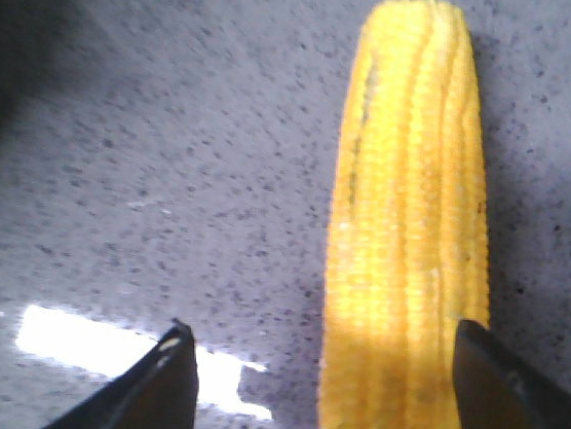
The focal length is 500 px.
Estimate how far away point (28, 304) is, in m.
0.201
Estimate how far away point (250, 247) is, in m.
0.196
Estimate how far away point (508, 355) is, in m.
0.096
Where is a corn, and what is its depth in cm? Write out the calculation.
Location: (407, 253)
Edges: (328, 235), (485, 244)
Apparent span = sqrt((485 - 328)^2 + (244 - 235)^2) = 157 px
Physical span ≈ 4.8 cm
Depth = focal length * physical span / apparent span = 500 * 4.8 / 157 = 15.3 cm
